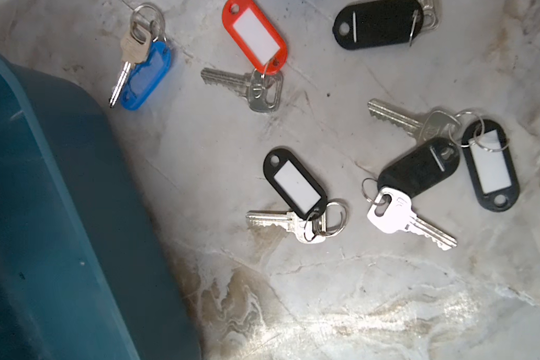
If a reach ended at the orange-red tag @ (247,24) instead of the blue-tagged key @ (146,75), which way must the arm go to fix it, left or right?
left
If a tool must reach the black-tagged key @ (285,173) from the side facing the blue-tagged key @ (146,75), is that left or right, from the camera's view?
left
